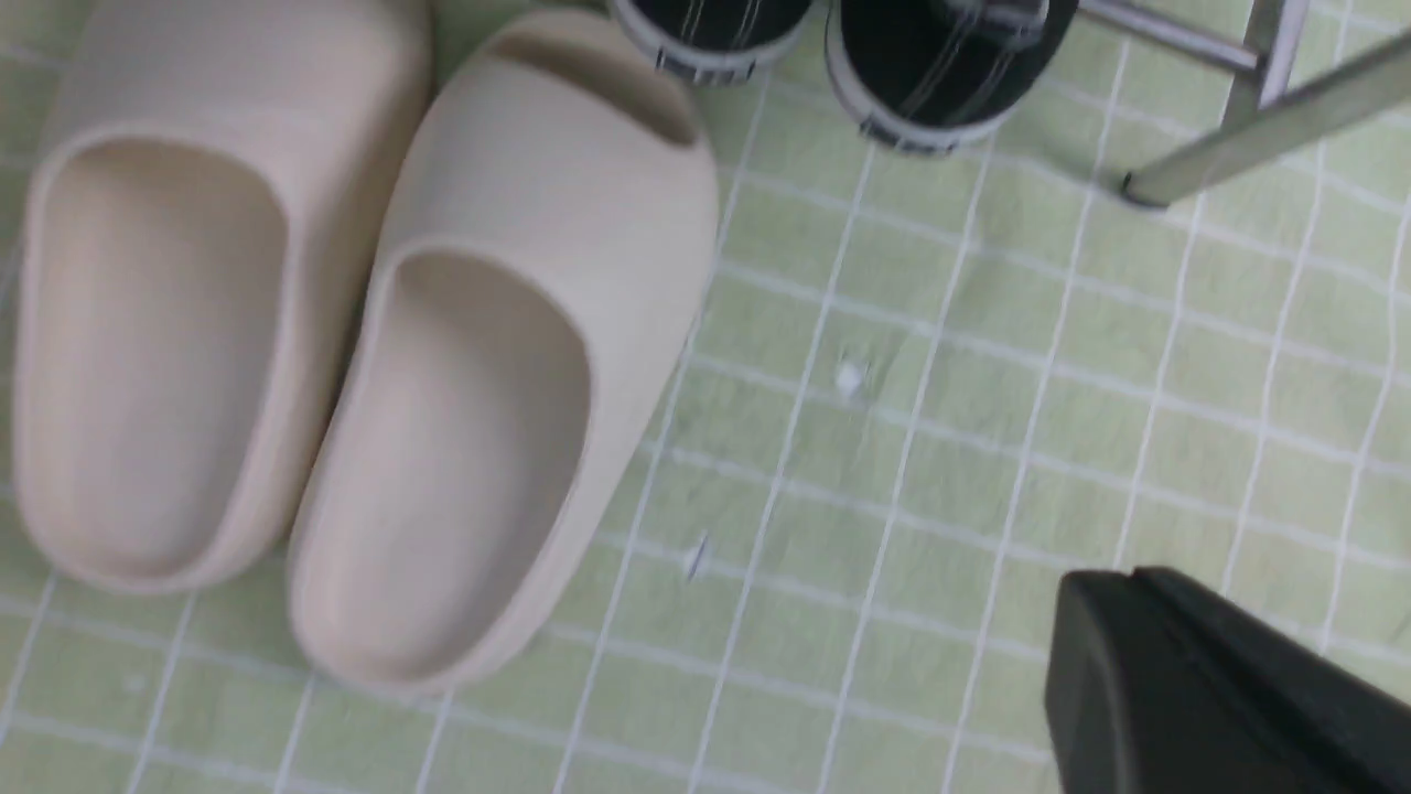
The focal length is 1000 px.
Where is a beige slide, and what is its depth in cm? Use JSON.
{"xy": [546, 249], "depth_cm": 30.9}
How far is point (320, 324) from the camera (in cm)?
33.8
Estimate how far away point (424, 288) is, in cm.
35.1
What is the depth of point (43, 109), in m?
0.380
